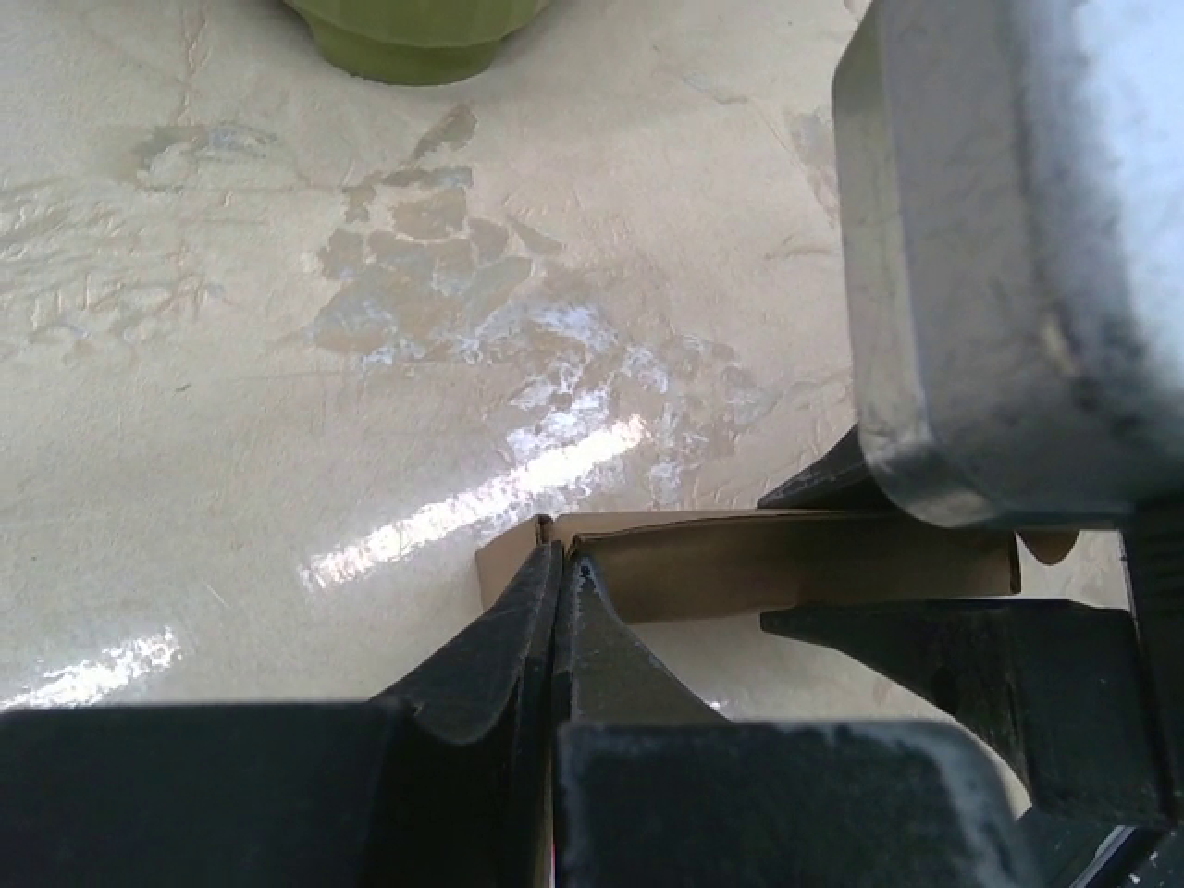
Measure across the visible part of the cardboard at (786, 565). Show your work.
Real size ~ 15.2 cm
Opposite edges: (478, 569), (1018, 563)
Size in pixels = sqrt((1018 - 478)**2 + (569 - 563)**2) = 540 px
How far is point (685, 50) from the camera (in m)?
0.325
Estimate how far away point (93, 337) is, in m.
0.215
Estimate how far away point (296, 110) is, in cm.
25.7
